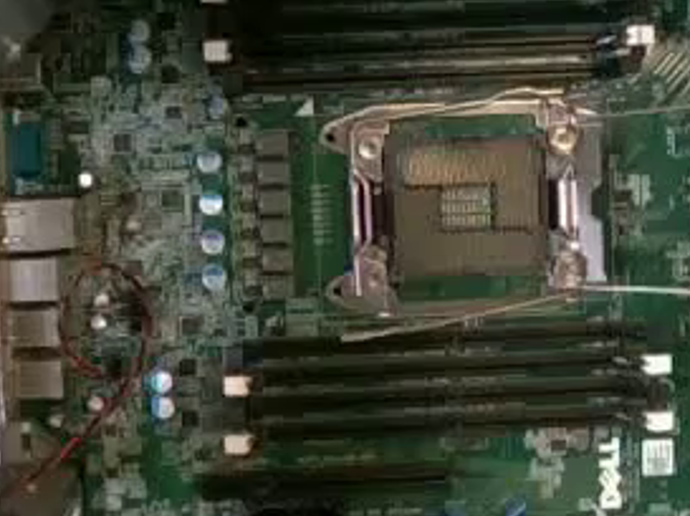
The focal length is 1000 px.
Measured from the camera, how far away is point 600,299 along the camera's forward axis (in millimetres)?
377

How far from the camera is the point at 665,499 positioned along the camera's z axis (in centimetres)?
38.4

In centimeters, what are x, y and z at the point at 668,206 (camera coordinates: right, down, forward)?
(11.7, -1.9, 37.9)

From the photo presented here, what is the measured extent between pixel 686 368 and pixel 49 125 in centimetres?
24.9

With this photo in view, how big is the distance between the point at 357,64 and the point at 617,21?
0.093 metres

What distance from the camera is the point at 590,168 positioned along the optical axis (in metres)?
0.365

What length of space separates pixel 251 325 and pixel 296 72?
92 mm

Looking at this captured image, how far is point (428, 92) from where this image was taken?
365mm

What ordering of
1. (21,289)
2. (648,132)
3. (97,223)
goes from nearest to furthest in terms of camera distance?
(21,289) < (97,223) < (648,132)

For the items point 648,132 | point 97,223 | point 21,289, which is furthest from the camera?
point 648,132

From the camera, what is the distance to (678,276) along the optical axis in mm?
381

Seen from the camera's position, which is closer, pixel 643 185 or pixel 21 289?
pixel 21 289

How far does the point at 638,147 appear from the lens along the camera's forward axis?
0.376 m

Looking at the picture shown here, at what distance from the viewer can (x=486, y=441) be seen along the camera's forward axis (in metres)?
0.374

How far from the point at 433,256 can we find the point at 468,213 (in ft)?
0.066

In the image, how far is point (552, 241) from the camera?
0.371 metres

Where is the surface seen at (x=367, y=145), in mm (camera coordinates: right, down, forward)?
(7, -40, 359)

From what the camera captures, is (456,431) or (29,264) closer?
(29,264)

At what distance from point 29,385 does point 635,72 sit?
0.242 m

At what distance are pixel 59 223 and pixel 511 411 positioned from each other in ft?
0.576

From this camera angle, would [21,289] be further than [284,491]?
No

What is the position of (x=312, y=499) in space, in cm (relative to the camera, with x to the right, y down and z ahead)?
(-1.3, 8.8, 36.4)

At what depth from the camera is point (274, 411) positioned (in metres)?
0.359
